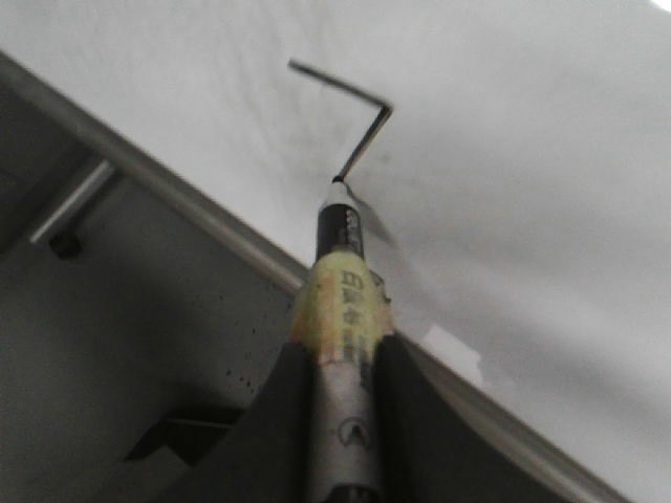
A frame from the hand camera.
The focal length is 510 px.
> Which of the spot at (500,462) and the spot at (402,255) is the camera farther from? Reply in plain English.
Between the spot at (500,462) and the spot at (402,255), the object deeper in the scene is the spot at (402,255).
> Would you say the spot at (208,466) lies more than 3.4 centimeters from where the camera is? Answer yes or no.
yes
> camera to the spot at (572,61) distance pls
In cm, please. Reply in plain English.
In this image, the depth of the spot at (572,61) is roughly 13.3 centimeters.
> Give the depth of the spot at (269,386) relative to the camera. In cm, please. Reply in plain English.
From the lens, the spot at (269,386) is about 9.2 centimeters away.
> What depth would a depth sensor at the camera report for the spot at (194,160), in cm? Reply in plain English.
The spot at (194,160) has a depth from the camera of 23.9 centimeters.
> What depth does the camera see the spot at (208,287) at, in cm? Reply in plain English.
Relative to the camera, the spot at (208,287) sits at a depth of 114.6 centimeters.
